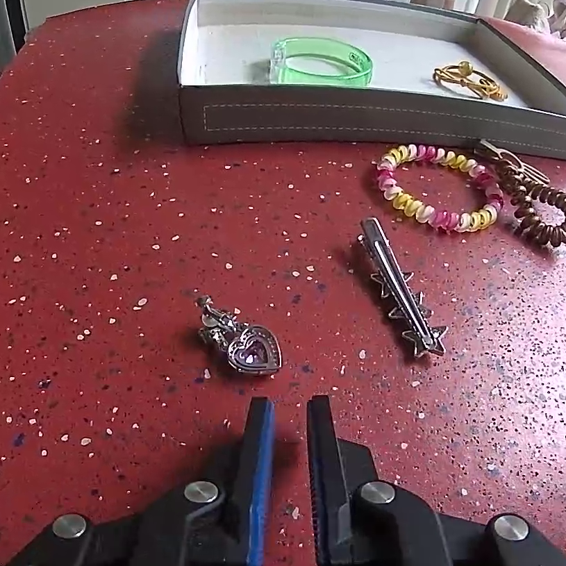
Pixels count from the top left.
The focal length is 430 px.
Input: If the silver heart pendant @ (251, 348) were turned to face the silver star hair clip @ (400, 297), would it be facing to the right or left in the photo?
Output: right
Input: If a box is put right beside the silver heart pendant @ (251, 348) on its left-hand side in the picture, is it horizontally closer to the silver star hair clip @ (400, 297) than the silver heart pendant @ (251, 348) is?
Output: no
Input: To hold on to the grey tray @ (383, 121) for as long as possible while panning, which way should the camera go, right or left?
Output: right
